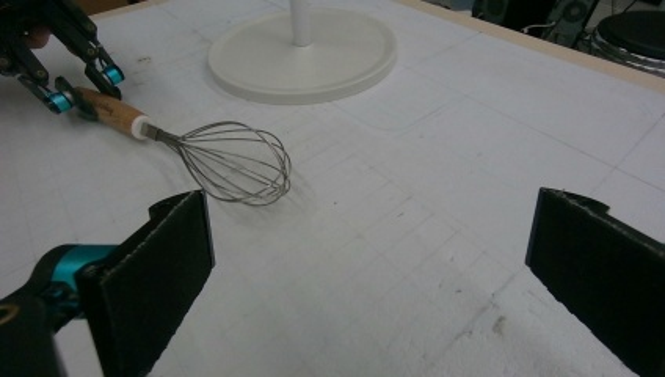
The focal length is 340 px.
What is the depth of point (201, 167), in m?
0.263
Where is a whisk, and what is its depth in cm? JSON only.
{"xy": [234, 156], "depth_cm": 27.0}
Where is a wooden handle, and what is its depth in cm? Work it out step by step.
Pixel: (118, 115)
Edge pixels: (105, 123), (117, 99)
Span in the image = √((117 - 105)² + (123 - 99)²) = 27 px
Physical span ≈ 2.3 cm
Distance from the camera = focal length × physical span / span in the image = 340 × 2.3 / 27 = 29.0 cm
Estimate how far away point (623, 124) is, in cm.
27.5
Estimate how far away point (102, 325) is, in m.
0.055
